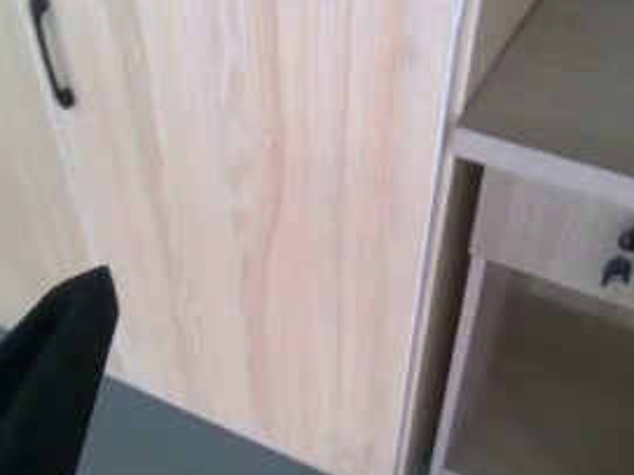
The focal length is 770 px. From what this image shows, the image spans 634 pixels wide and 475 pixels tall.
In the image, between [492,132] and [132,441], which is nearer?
[492,132]

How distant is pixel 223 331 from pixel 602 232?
18.55 inches

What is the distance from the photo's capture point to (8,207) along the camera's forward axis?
958 millimetres

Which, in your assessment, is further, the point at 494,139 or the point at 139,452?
the point at 139,452

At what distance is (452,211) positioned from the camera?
687 mm

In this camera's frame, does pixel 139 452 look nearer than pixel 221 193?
No

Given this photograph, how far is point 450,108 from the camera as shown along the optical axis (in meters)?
0.607

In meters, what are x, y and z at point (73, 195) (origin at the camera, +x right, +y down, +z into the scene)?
(-0.275, -0.045, 0.881)

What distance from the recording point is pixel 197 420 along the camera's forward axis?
1146mm

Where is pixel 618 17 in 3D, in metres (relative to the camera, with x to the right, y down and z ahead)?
(0.281, -0.202, 0.726)

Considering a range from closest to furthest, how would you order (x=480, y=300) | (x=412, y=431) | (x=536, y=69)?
(x=536, y=69), (x=480, y=300), (x=412, y=431)

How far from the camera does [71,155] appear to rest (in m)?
0.837

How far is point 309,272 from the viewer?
0.783 metres

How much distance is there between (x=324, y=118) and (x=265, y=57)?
2.68 inches

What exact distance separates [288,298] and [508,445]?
39.6 cm

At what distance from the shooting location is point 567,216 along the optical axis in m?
0.618

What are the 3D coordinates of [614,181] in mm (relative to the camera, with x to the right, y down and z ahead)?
(222, -41, 571)

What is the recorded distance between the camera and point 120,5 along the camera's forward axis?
26.79 inches

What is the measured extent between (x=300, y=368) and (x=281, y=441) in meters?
0.177

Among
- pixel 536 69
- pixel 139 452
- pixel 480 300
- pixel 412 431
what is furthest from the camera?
pixel 139 452

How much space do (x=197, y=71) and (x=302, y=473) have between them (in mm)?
633

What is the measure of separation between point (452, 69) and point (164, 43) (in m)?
0.256

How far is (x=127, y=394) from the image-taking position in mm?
1176
